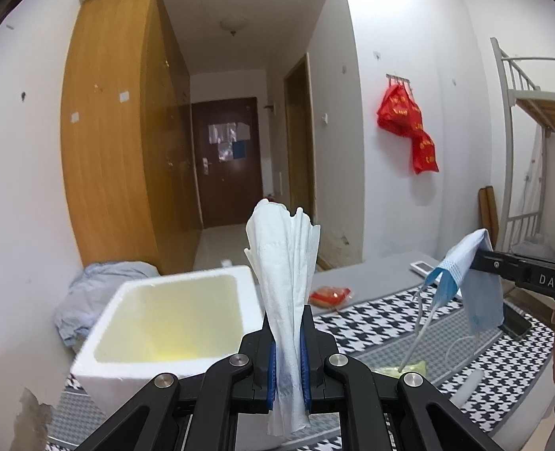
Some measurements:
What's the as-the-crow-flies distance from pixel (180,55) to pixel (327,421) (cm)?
That's roughly 329.6 cm.

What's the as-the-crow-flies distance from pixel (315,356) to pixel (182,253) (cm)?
That's roughly 213.8 cm.

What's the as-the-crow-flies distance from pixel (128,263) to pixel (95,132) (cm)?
That's roughly 81.6 cm.

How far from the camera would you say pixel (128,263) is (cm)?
Approximately 124.7 cm.

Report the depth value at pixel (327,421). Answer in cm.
Depth: 22.3 cm.

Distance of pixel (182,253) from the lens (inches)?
It's 79.9 in away.

